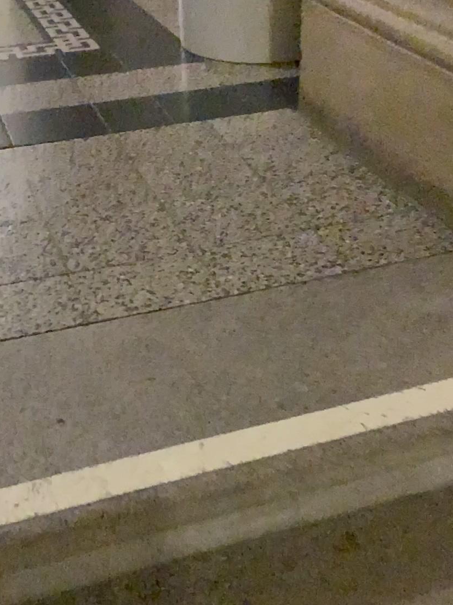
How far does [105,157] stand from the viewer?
1.74m

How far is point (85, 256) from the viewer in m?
1.38

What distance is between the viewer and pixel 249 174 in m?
1.64

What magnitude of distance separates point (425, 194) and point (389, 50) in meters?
0.25

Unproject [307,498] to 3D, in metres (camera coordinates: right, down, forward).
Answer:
(0.10, 0.24, 1.05)

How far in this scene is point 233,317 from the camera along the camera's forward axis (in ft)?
3.96

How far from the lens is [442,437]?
1.02 meters

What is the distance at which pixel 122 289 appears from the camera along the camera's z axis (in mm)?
1285

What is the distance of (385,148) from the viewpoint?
1.58m

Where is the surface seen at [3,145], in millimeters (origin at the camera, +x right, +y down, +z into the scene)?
(-462, -324, 1814)

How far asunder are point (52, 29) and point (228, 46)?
73 centimetres

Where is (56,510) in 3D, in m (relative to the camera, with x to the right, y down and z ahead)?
(-0.17, 0.21, 0.88)

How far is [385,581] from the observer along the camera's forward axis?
3.29ft

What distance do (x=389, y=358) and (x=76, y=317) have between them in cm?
43

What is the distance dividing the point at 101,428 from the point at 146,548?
0.49ft

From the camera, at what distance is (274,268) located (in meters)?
1.34
